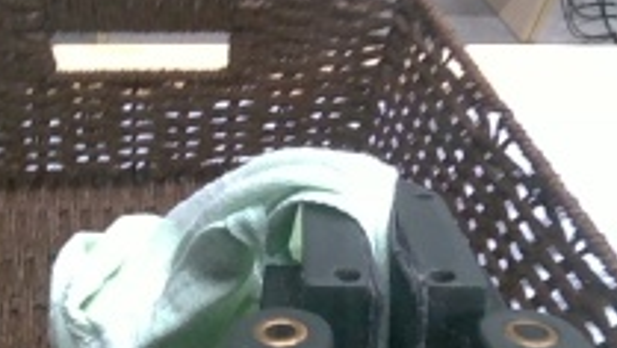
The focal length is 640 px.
**Question:** Estimate how far the spot at (54, 193) lies from the spot at (503, 163) in the physical scene.
A: 48.6 cm
B: 106.7 cm
C: 22.1 cm
D: 10.1 cm
**Answer:** C

**Question:** Farther one, the spot at (603, 107) or the spot at (54, 193)?
A: the spot at (54, 193)
B: the spot at (603, 107)
**Answer:** B

**Question:** What's the depth of the spot at (503, 163) in this frame?
A: 15.8 cm
B: 24.2 cm
**Answer:** B

**Question:** Let me know the depth of the spot at (104, 98).
A: 31.2 cm
B: 64.3 cm
**Answer:** A

**Question:** Please report the distance between the lens and the spot at (329, 42).
A: 68.5 cm
B: 312.4 cm
C: 146.3 cm
D: 32.1 cm
**Answer:** D

